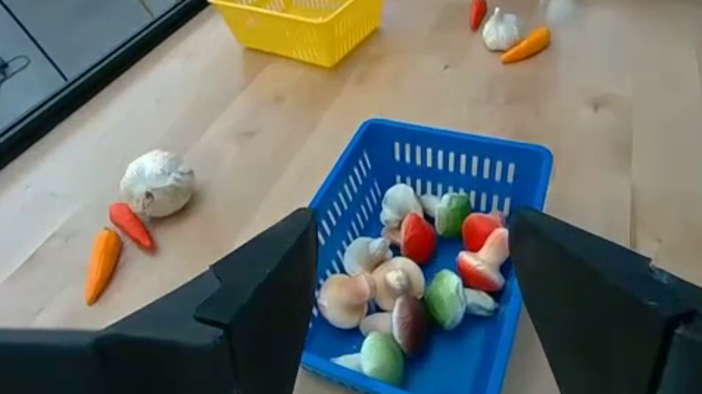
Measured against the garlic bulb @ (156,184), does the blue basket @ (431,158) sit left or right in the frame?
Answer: right
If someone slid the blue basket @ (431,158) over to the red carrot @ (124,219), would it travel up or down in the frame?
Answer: down
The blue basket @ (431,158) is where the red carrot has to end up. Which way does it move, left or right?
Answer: right
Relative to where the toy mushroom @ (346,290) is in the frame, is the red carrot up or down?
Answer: up
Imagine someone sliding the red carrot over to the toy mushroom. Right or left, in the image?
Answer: right
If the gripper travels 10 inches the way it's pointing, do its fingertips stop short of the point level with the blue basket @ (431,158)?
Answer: no
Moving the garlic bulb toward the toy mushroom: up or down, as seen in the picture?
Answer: down
